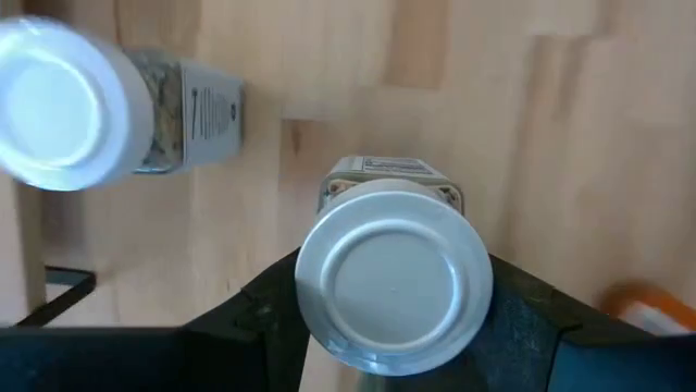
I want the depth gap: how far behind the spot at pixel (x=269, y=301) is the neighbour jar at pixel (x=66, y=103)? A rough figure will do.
24 millimeters.
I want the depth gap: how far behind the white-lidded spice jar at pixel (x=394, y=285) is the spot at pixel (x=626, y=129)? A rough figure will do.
118 millimeters.
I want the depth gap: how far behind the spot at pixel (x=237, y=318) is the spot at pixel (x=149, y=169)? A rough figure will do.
53 millimeters.
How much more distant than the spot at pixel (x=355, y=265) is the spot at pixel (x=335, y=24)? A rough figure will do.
107 millimeters.
